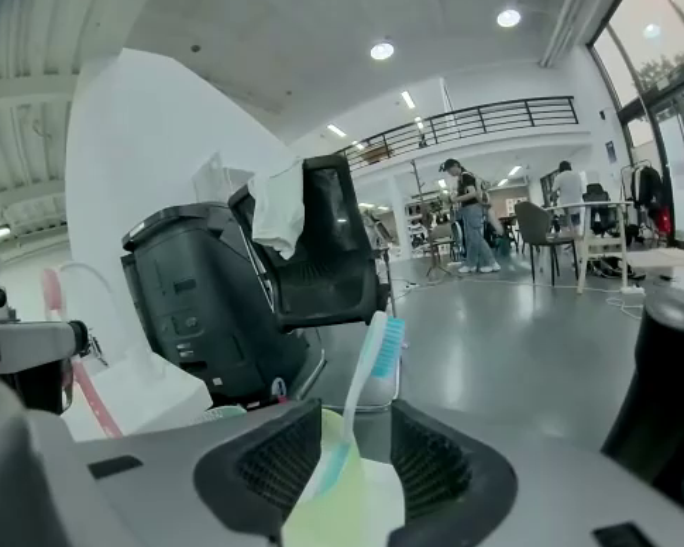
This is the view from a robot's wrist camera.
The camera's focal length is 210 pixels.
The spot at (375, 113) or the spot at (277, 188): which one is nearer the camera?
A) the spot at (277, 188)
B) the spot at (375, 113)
A) the spot at (277, 188)
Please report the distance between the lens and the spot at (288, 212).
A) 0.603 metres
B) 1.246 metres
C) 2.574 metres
A) 0.603 metres
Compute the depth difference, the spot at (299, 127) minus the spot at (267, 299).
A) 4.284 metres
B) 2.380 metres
A) 4.284 metres
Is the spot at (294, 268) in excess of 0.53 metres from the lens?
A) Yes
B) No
A) Yes
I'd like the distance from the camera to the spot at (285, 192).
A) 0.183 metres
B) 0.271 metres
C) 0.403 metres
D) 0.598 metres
D) 0.598 metres
